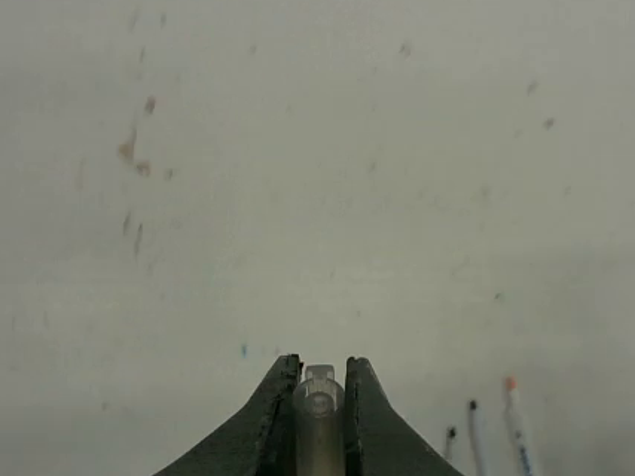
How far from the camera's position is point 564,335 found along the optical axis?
0.354 metres

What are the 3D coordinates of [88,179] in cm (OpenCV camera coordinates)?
(-12.6, -3.2, 33.4)

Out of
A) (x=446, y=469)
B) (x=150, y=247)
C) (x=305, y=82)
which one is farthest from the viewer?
(x=305, y=82)

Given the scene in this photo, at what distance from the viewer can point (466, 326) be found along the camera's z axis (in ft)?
1.137

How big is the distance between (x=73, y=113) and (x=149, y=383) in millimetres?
156

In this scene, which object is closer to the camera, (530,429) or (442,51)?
(530,429)

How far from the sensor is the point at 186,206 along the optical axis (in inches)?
13.32

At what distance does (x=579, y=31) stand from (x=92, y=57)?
0.319 metres

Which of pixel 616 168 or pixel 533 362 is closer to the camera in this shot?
pixel 533 362

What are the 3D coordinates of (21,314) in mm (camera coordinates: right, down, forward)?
(-155, 41, 316)

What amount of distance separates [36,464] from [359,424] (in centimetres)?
27.0

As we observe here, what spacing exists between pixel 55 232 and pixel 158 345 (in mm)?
83

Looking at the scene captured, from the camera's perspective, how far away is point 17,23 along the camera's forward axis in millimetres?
346

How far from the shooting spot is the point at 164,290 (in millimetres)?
327

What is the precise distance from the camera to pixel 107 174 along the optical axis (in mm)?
336

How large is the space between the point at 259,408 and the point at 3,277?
264 mm

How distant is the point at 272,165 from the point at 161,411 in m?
0.152

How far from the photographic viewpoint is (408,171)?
361 millimetres

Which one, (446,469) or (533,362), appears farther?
(533,362)

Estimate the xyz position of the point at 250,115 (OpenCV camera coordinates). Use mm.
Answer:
(-39, -73, 354)

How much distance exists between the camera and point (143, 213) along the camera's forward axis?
334 mm

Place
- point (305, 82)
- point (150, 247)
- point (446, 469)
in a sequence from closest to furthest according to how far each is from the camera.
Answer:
point (446, 469), point (150, 247), point (305, 82)

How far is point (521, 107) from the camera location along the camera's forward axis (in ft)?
1.248
